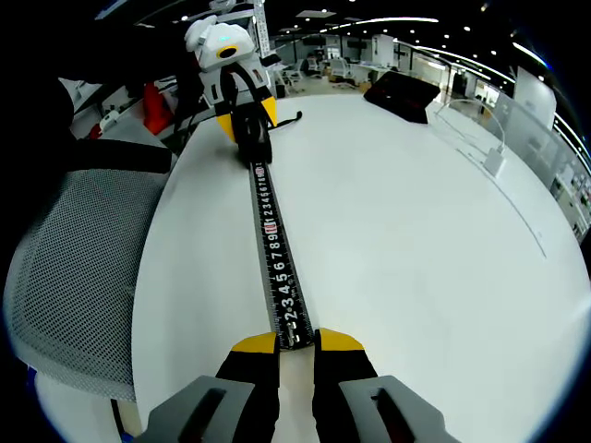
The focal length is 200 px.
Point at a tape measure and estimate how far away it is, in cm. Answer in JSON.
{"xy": [283, 295], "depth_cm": 13.5}
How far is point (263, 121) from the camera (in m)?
0.245
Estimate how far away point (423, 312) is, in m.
0.119
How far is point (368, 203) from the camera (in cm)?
18.8
